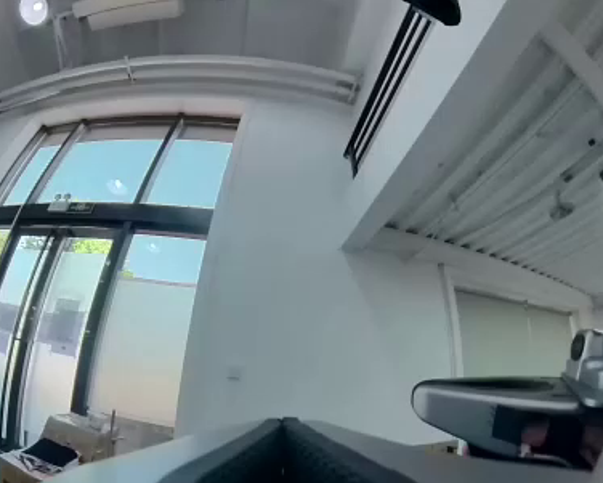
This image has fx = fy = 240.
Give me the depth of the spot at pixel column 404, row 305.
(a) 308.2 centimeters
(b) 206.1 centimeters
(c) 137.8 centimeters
b
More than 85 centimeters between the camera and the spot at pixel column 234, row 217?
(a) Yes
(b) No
a
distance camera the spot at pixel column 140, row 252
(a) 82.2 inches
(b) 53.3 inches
a
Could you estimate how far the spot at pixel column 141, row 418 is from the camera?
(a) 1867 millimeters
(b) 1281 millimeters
b
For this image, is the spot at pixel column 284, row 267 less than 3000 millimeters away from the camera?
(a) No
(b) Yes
b
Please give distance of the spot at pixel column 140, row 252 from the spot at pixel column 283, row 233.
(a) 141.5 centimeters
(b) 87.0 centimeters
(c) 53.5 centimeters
a
